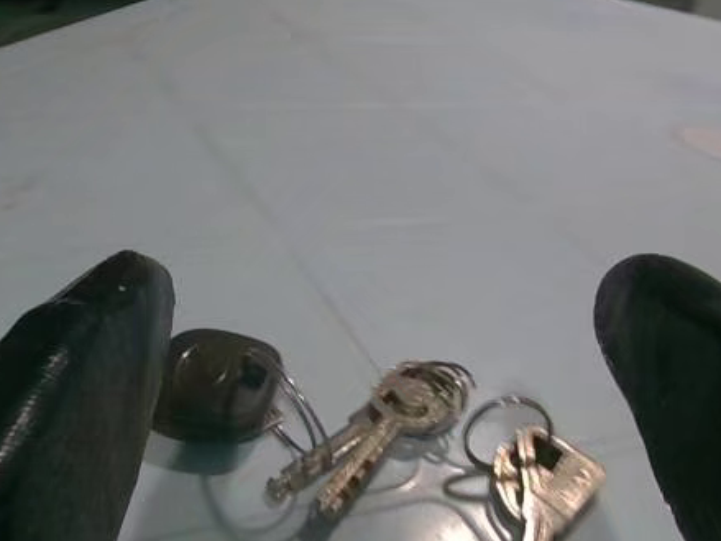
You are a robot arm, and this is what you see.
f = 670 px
As for the keys at [383, 416] and the spot at pixel [227, 45], the farther away is the spot at pixel [227, 45].
For the spot at pixel [414, 505] versus the spot at pixel [101, 517], closer to the camera is the spot at pixel [101, 517].
The spot at pixel [309, 20] sits 0.476 metres from the camera.
Looking through the camera, the spot at pixel [265, 145] is about 0.299 metres away.
The image puts the spot at pixel [238, 477] at a depth of 0.158 metres.
The depth of the spot at pixel [422, 329] is 0.207 metres.
